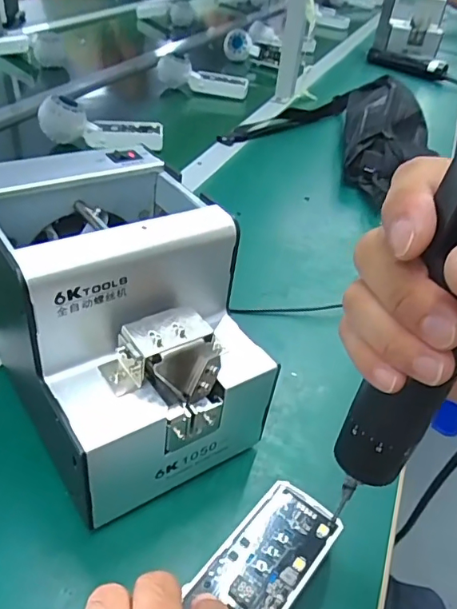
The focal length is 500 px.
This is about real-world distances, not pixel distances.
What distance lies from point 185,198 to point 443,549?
0.967 m

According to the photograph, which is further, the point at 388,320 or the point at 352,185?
the point at 352,185

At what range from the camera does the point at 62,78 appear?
3.390 feet

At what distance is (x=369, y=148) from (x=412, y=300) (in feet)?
1.811

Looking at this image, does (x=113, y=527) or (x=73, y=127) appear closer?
(x=113, y=527)

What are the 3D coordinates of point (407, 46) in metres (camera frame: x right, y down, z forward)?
(0.425, -0.611, 1.258)

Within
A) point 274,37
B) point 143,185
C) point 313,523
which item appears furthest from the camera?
point 274,37

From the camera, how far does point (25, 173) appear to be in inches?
12.08

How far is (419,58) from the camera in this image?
127.7 centimetres

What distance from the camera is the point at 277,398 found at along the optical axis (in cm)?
38.2

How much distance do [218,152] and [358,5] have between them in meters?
1.587

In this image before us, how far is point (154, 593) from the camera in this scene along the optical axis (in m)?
0.192

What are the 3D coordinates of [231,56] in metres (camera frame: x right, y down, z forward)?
(0.005, -0.546, 1.155)

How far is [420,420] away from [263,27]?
47.82 inches

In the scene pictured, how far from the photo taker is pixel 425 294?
187mm

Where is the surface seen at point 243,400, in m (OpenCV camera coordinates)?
(0.009, 0.056, 0.292)

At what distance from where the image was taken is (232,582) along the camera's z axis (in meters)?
0.248

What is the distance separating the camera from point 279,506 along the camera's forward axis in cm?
28.7

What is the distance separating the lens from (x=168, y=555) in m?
0.278

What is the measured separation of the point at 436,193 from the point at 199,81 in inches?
33.59

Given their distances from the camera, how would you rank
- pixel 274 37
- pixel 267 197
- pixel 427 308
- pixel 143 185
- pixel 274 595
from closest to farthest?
pixel 427 308 → pixel 274 595 → pixel 143 185 → pixel 267 197 → pixel 274 37

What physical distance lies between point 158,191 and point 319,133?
57.1cm

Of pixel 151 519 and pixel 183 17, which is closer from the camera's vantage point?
pixel 151 519
